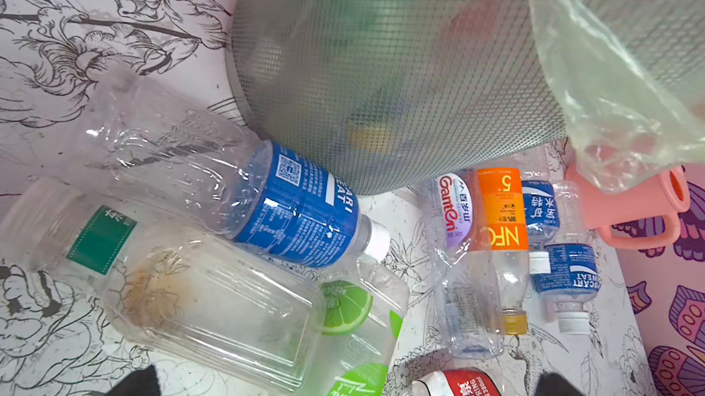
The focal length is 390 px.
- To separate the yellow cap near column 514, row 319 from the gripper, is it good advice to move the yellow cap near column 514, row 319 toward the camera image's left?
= no
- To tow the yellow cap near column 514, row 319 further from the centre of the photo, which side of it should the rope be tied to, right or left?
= right
